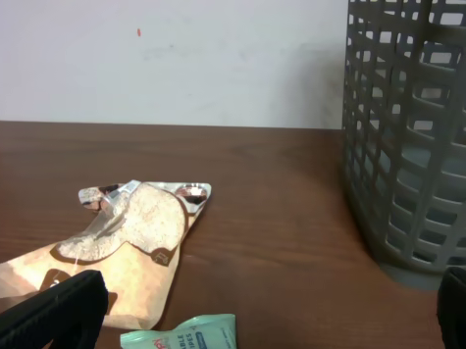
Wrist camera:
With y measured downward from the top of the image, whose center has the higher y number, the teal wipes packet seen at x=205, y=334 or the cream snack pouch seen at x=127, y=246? the teal wipes packet
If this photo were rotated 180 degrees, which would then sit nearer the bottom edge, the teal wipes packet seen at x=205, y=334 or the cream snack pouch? the cream snack pouch
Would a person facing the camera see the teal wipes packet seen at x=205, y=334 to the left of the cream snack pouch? yes
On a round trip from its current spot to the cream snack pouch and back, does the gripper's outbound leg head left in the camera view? yes
